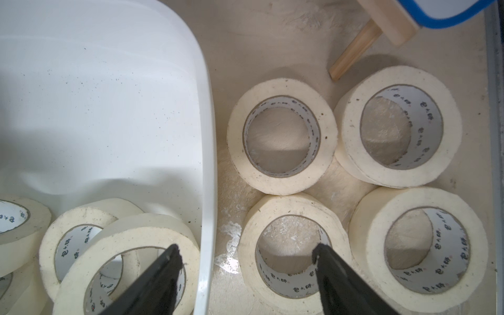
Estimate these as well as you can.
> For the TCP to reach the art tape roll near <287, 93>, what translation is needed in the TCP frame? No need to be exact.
right 4 cm / up 6 cm / forward 13 cm
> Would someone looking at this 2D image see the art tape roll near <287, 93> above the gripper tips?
yes
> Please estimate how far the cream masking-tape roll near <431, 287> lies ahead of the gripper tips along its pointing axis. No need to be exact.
about 5 cm
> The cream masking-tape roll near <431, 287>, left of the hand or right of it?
right
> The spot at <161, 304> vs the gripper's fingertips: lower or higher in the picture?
lower
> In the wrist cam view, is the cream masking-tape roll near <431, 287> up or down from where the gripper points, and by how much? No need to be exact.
down 11 cm
